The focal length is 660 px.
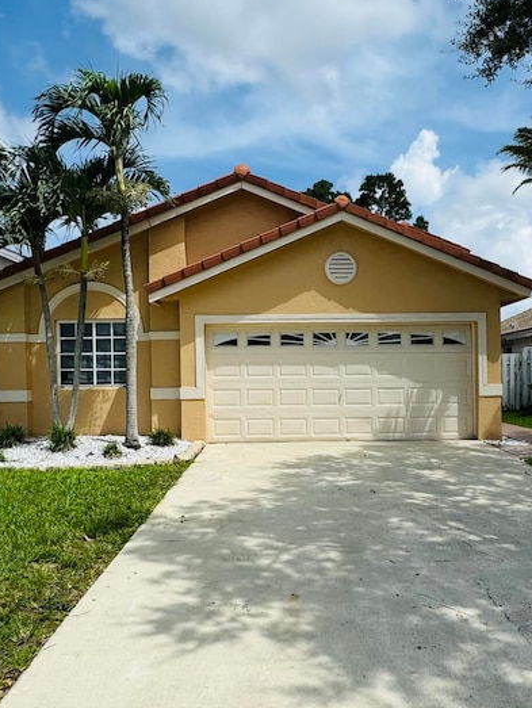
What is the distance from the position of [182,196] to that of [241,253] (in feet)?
7.06

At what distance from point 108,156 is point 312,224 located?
12.3ft

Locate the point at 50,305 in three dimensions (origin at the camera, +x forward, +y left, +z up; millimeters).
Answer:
(13347, 4211, 943)

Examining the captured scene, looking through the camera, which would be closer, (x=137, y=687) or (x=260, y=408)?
(x=137, y=687)

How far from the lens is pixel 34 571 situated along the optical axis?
545 cm

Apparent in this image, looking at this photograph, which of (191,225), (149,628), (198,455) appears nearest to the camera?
(149,628)

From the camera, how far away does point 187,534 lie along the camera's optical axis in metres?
6.52

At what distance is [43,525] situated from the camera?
6.85m

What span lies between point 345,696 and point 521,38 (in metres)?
7.24

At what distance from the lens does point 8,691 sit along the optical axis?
3.63m

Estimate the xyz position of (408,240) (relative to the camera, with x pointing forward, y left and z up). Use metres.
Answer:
(12.32, -2.70, 2.14)

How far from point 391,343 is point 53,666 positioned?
9.80 metres

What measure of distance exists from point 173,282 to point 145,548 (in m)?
7.15

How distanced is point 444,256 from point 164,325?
5.64m

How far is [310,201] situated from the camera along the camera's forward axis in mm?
14218

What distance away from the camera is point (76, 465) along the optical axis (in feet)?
35.8

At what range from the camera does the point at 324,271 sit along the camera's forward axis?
41.3 feet

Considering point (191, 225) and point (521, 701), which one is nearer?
point (521, 701)

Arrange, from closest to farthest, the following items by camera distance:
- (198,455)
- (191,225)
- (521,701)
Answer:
(521,701)
(198,455)
(191,225)

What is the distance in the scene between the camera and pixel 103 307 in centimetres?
1343

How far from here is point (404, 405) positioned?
12600mm

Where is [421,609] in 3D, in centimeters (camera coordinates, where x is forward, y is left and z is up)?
(442, -109, -178)

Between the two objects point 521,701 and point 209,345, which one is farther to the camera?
point 209,345
